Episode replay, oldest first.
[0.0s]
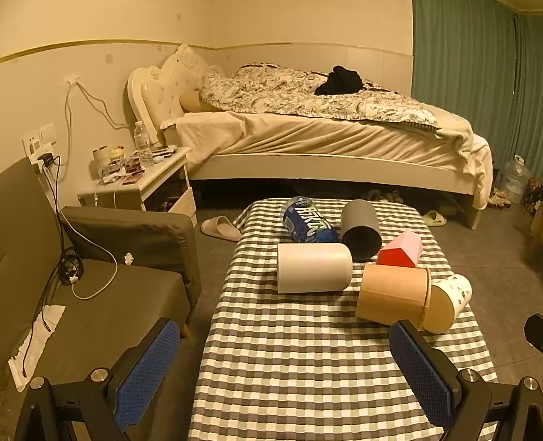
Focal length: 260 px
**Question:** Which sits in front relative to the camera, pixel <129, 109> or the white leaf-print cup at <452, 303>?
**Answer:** the white leaf-print cup at <452, 303>

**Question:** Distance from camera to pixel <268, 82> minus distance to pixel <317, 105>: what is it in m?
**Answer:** 0.38 metres

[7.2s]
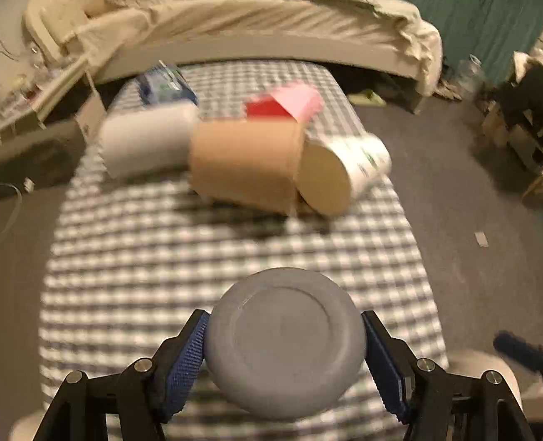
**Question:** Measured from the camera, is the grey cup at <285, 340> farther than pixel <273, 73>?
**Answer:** no

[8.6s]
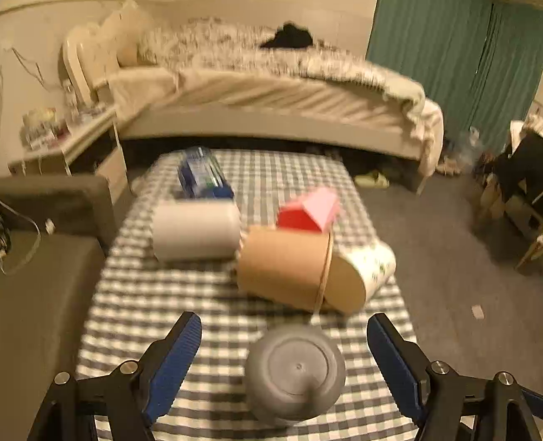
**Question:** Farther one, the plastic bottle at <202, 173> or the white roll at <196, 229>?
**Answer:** the plastic bottle

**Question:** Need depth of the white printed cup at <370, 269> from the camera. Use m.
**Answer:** 0.25 metres

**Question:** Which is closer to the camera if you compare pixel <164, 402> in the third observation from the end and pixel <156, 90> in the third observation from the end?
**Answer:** pixel <164, 402> in the third observation from the end

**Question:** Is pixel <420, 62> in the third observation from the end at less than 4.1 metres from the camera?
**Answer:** yes

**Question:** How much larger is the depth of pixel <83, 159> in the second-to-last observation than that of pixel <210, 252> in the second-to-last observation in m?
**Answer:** 0.06 metres

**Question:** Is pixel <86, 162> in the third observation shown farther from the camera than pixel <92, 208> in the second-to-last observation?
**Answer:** yes

